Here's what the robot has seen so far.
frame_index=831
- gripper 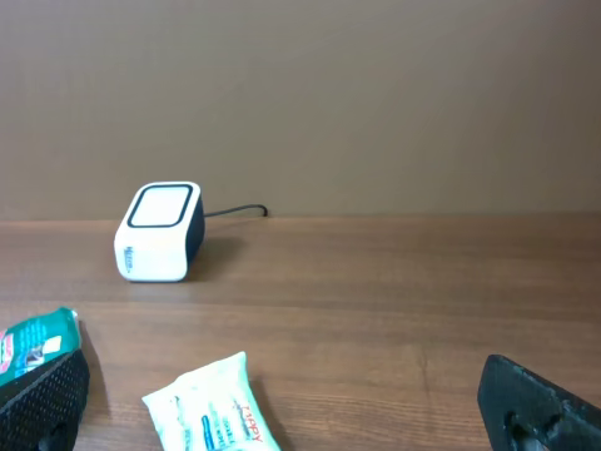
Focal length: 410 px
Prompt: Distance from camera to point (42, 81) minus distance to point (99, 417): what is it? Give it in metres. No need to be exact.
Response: 0.26

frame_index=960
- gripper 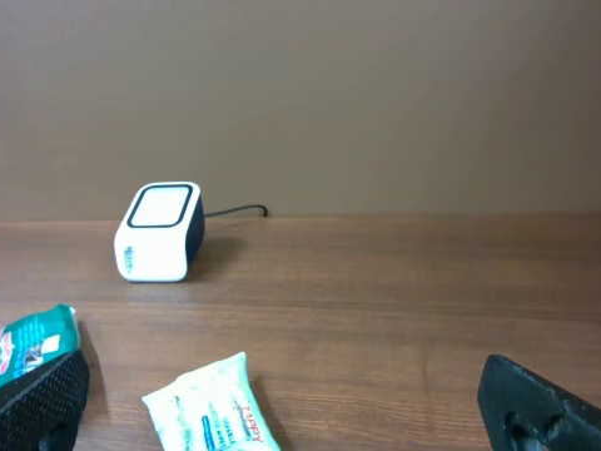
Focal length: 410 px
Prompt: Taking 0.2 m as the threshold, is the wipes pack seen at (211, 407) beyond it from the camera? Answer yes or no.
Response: yes

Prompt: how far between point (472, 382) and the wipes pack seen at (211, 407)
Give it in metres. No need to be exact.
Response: 0.21

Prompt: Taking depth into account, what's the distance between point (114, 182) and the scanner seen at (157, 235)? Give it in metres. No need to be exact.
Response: 0.23

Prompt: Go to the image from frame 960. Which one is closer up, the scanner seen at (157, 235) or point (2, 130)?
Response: scanner seen at (157, 235)

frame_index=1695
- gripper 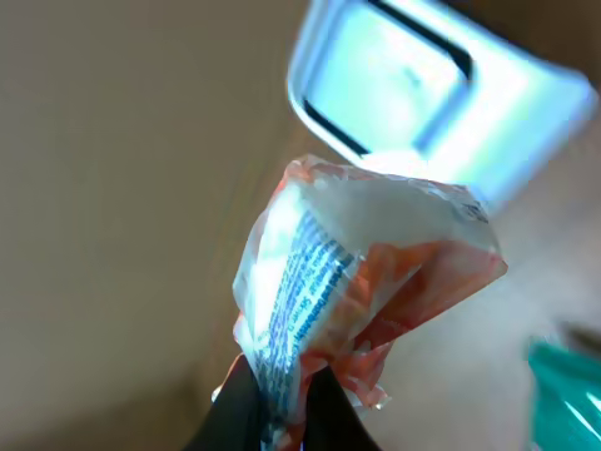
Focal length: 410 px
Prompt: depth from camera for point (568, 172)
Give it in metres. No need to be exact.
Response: 0.22

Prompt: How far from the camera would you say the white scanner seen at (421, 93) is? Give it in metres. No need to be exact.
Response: 0.20

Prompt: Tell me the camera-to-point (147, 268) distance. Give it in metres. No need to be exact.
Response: 0.46

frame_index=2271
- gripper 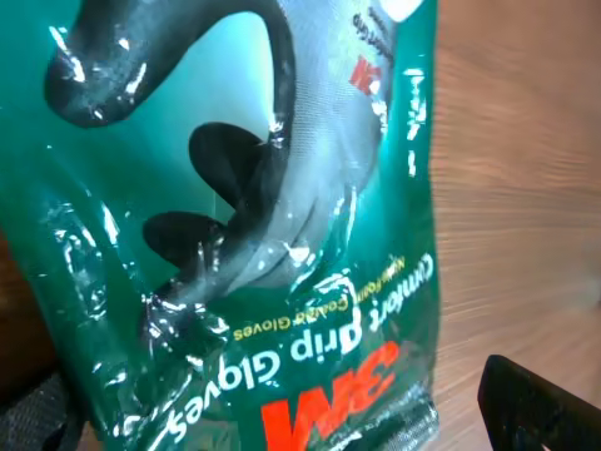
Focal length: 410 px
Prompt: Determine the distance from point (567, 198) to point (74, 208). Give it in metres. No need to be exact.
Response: 0.32

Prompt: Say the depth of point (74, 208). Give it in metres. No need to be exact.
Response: 0.07

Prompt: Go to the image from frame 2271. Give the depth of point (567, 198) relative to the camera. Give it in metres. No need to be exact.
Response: 0.29

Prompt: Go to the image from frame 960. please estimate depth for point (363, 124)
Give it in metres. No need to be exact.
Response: 0.57

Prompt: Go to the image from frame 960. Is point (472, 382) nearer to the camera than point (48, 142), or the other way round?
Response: point (472, 382)

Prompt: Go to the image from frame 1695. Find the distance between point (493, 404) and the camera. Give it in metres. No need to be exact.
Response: 0.27

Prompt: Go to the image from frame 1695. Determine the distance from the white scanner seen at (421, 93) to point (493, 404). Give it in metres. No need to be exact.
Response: 0.21

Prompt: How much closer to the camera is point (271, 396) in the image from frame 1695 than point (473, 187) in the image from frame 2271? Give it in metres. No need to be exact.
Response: 0.12

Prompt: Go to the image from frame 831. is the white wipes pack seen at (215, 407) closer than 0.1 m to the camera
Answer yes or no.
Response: no

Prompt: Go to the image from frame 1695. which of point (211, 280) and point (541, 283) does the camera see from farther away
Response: point (211, 280)

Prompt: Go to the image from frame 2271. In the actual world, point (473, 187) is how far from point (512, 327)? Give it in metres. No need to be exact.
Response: 0.14

